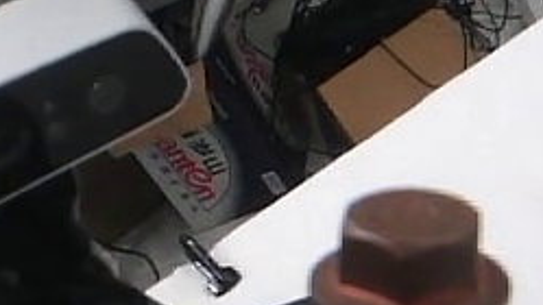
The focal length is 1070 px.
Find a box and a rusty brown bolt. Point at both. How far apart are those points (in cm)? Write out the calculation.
Box: at (367, 96), depth ≈ 199.1 cm
Rusty brown bolt: at (411, 273), depth ≈ 10.5 cm
Gap in the image plane ≈ 10.7 cm
Depth gap = 199.1 - 10.5 = 188.6 cm
Distance = √(gap in the image plane² + depth gap²) = √(10.7² + 188.6²) = 188.9 cm
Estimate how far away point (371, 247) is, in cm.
10.6
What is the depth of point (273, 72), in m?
2.16
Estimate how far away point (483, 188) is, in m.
0.68
